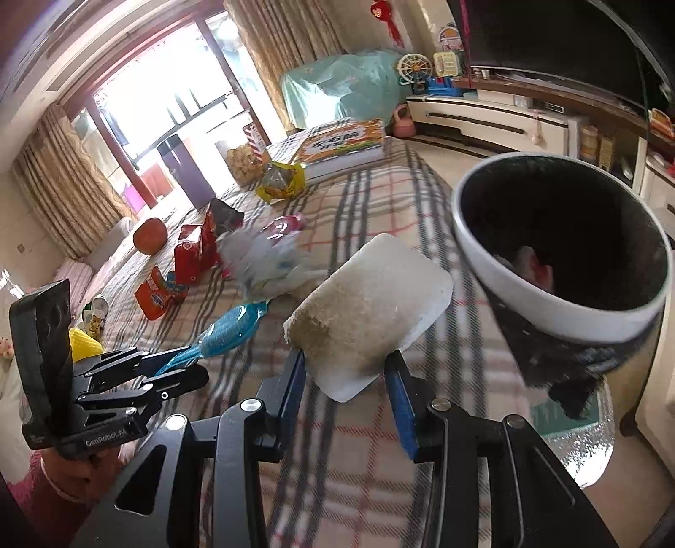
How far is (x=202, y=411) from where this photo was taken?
16.4 cm

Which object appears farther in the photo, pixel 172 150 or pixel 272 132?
pixel 272 132

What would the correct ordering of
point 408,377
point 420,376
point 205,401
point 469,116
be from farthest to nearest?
point 469,116 → point 205,401 → point 420,376 → point 408,377

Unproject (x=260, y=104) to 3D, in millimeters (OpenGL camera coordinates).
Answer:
(-813, 1819, -1980)

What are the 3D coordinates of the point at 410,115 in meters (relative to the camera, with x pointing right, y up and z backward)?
(0.486, 1.259, -1.525)

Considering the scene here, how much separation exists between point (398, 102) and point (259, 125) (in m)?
1.443

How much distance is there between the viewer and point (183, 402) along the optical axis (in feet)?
0.583

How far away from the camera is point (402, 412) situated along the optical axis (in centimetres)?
8.0

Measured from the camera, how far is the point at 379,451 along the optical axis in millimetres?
109

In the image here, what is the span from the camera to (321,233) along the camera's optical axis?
0.791 feet

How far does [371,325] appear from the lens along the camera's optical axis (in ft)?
0.366

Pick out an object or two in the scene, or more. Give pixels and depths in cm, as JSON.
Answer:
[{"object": "blue package", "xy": [232, 329], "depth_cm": 15.4}, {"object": "white foam tray", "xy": [371, 308], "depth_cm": 11.5}, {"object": "white-rimmed bin", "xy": [561, 249], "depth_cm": 22.1}]

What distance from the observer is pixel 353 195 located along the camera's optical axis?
267 millimetres

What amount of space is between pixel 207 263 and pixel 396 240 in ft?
0.792

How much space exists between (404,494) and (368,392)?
0.196ft

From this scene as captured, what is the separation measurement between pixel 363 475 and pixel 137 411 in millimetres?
139

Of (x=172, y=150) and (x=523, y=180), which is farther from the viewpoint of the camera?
(x=172, y=150)

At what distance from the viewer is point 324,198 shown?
0.282 metres
